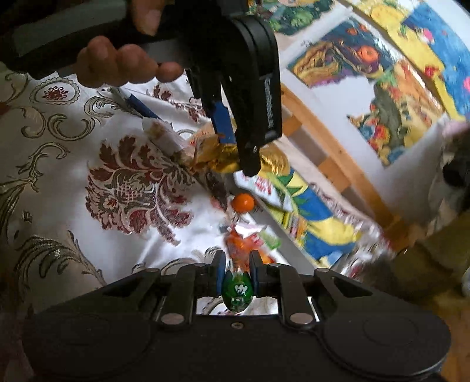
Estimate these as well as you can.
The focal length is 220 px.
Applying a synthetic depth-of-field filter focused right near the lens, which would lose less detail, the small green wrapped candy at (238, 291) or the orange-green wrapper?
The small green wrapped candy.
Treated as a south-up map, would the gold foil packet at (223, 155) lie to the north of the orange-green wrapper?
No.
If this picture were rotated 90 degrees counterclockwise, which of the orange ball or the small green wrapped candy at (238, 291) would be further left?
The orange ball.
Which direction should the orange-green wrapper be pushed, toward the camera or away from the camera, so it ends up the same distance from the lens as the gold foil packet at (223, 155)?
Toward the camera.
